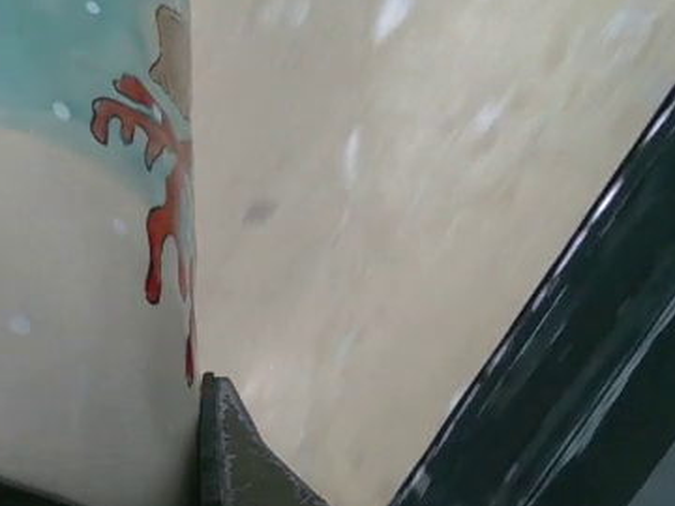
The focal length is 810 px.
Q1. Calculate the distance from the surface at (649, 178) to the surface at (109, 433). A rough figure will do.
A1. 387 mm.

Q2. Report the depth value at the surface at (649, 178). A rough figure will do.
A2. 428 mm.

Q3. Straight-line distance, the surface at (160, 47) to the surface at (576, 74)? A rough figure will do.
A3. 311 mm.

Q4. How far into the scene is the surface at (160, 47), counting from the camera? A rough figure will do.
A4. 140 mm.

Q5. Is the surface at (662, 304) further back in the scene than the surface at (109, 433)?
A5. Yes.

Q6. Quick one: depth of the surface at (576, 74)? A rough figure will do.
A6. 411 mm.

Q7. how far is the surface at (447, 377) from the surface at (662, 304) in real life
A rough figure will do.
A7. 116 mm.

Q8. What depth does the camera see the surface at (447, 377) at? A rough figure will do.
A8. 420 mm.

